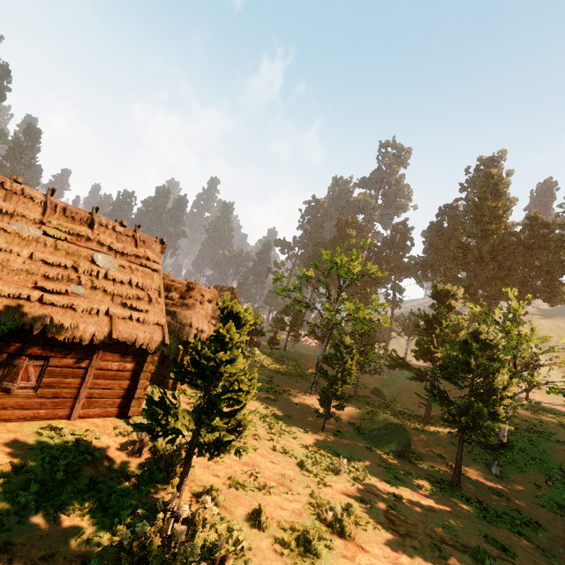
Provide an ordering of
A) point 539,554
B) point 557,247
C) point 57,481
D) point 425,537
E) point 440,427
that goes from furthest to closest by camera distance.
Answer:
point 557,247
point 440,427
point 539,554
point 425,537
point 57,481

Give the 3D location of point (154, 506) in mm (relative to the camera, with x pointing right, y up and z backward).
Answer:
(-3606, -6282, -7930)

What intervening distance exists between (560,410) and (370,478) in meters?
29.6

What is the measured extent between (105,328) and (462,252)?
165ft

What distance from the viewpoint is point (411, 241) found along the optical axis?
199ft

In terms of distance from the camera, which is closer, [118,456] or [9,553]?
[9,553]

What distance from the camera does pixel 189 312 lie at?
698 inches

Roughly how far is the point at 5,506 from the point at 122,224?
11123 millimetres

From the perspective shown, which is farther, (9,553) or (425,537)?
(425,537)

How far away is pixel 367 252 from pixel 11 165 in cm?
9153

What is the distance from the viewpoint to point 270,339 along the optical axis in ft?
122

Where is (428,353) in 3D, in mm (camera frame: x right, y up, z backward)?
(13843, -6733, -26766)

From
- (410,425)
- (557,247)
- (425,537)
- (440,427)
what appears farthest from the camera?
(557,247)

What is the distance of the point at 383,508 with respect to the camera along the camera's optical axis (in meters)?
11.2

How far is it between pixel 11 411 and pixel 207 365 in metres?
6.98

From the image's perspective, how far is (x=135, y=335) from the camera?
11.3 meters

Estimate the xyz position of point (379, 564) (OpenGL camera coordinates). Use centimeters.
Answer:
(280, -817, -819)

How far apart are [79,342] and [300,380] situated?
74.8 feet

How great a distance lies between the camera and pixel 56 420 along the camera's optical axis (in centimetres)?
1013

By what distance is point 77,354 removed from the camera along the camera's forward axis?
10.3 meters

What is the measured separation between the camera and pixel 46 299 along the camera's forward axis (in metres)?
9.54

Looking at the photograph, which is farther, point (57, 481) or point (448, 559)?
point (448, 559)

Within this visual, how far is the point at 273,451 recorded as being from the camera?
13.3 m
